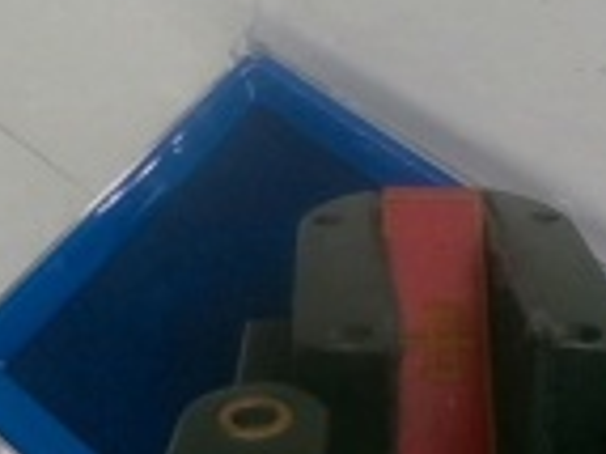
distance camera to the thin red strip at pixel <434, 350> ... 94 mm
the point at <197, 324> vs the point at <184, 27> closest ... the point at <197, 324>
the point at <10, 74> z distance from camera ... 202 mm
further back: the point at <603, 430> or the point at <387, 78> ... the point at <387, 78>
